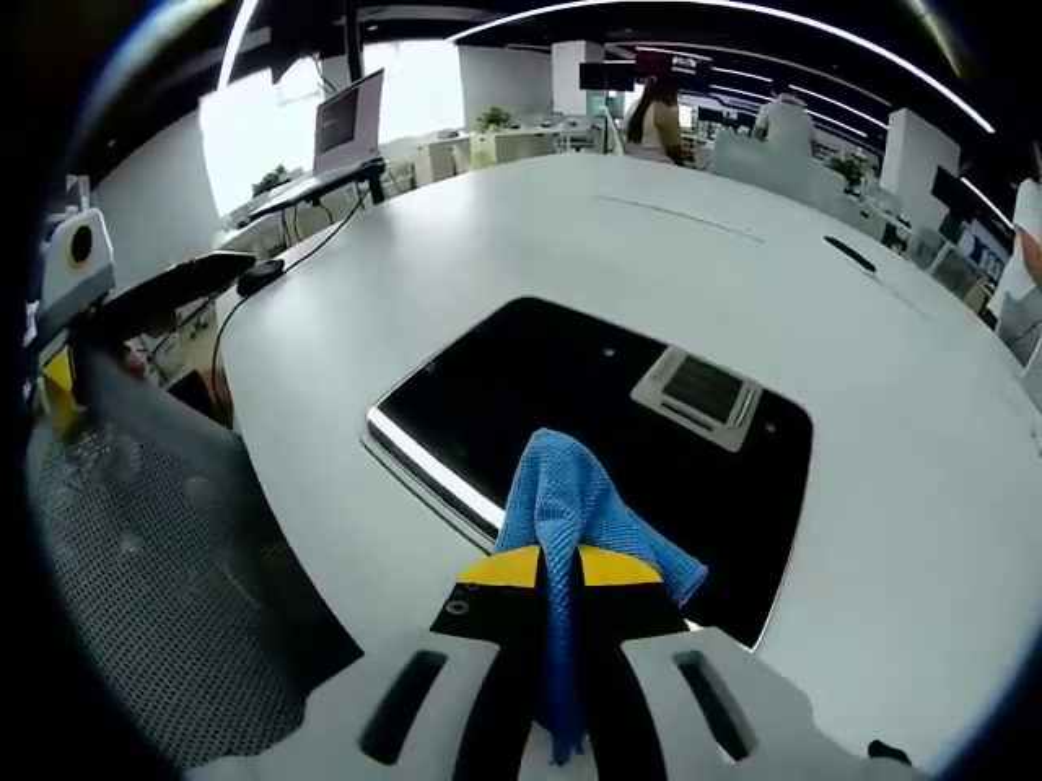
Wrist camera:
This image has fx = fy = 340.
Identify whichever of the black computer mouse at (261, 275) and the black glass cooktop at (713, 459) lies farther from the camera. black computer mouse
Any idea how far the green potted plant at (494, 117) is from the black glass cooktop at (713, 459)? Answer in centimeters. 487.5
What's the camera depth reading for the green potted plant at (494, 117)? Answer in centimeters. 334.5
